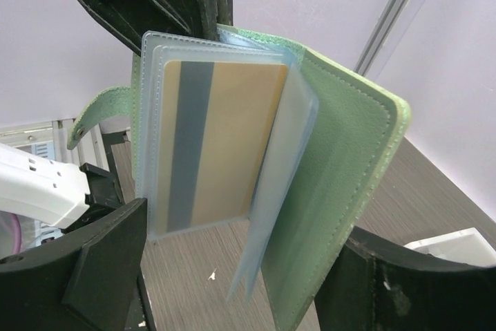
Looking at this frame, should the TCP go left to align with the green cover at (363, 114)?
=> no
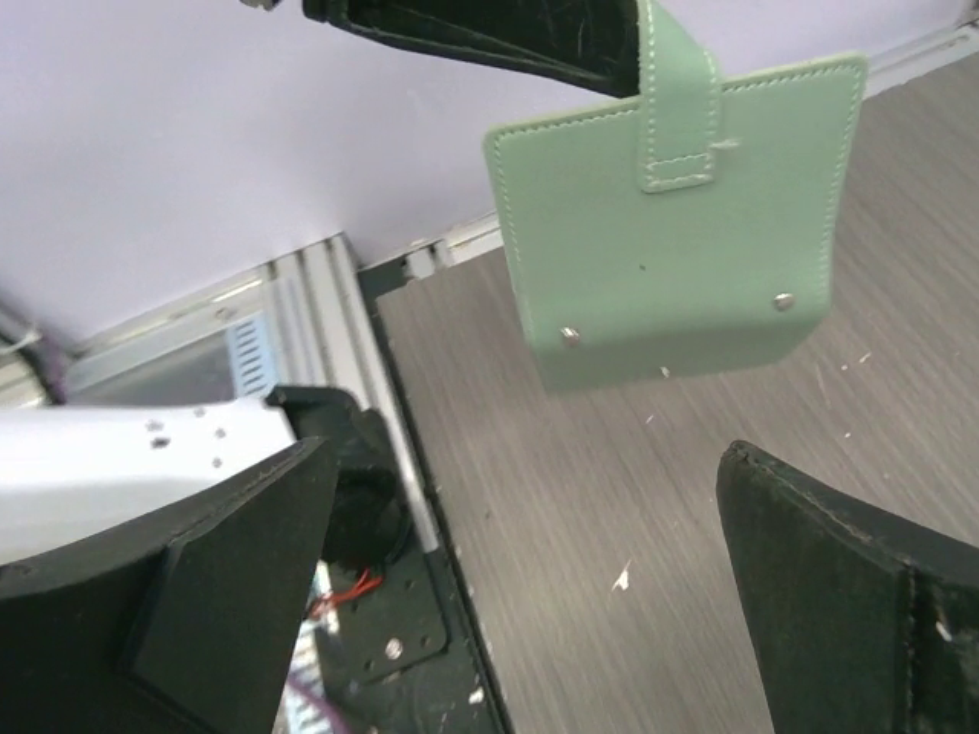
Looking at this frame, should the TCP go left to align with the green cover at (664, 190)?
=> no
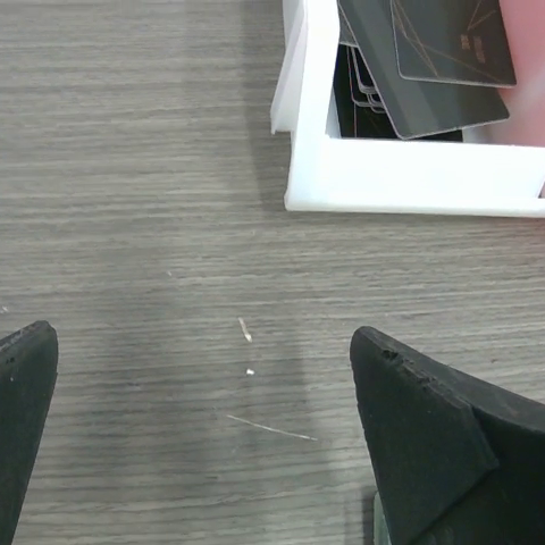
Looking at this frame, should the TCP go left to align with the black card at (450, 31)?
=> no
